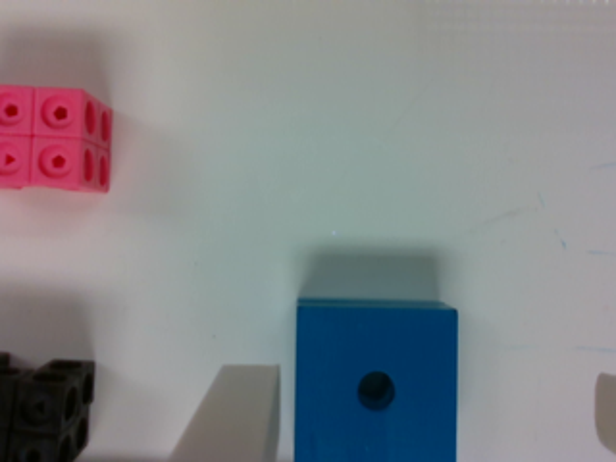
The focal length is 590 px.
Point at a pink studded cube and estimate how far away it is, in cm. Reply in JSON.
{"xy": [16, 99], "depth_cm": 23.4}
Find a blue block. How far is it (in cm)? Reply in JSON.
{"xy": [378, 372], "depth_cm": 24.1}
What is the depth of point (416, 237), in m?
0.268
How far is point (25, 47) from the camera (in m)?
0.265
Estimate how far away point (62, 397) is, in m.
0.229
